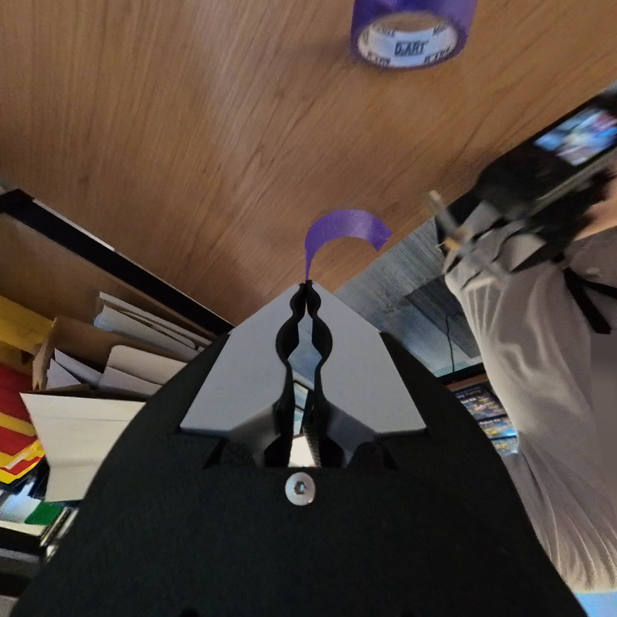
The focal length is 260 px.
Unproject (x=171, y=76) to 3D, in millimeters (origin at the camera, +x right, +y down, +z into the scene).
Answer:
(-161, -273, 305)

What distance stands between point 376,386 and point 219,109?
383mm

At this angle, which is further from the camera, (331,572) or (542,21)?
(542,21)

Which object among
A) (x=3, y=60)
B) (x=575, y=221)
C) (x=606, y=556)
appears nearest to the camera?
(x=575, y=221)

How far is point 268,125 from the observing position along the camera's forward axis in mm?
321

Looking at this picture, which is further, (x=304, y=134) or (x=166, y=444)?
(x=304, y=134)

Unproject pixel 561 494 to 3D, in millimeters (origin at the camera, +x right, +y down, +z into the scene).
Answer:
(318, 233, 325)

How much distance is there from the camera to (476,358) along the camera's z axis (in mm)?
2195

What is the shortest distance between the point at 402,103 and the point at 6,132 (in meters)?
0.563

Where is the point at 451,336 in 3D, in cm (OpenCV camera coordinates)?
(114.9, 22.3, 207.7)

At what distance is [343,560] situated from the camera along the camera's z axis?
4.1 cm

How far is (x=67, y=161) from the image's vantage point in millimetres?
398

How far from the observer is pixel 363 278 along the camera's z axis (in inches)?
73.20

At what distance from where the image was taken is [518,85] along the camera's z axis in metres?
0.259

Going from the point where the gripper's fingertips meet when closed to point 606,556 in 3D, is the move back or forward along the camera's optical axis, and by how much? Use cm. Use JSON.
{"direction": "forward", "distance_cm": 13.8}

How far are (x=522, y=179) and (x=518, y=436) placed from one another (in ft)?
1.366

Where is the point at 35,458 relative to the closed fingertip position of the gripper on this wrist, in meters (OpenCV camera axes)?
(-0.801, 0.455, 0.608)

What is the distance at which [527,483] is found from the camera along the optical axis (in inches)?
14.04

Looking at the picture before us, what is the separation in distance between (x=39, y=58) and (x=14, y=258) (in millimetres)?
459

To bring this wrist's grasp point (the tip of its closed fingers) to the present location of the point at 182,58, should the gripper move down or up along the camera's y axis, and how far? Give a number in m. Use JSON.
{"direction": "up", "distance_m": 0.268}

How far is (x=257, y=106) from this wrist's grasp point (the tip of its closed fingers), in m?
0.282

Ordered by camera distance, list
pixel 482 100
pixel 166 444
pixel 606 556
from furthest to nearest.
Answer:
pixel 606 556 → pixel 482 100 → pixel 166 444

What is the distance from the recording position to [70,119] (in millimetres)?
356

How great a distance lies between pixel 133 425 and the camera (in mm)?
66

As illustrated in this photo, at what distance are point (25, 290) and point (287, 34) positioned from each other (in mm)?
824

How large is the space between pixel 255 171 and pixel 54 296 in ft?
2.136
